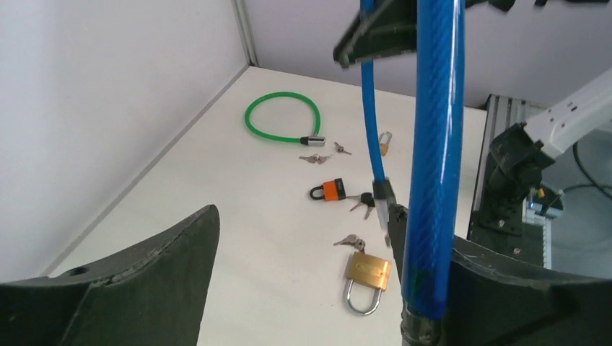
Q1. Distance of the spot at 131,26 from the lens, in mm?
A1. 638 millimeters

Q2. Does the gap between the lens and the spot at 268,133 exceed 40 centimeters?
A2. yes

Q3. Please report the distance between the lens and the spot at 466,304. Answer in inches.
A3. 3.1 inches

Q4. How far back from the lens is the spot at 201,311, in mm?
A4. 122 millimeters

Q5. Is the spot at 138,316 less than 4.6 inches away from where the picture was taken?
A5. yes

